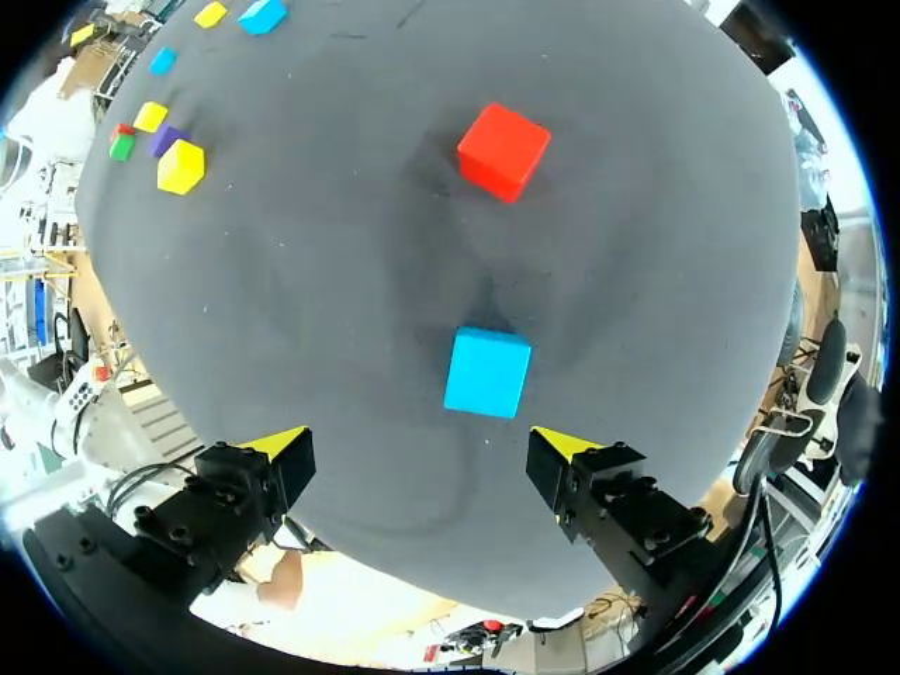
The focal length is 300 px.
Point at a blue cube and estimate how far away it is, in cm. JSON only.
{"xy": [488, 362], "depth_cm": 10.9}
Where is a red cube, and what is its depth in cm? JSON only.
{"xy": [501, 151], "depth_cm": 10.0}
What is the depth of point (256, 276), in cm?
15.8
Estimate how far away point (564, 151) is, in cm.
12.3
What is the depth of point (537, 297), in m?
0.135
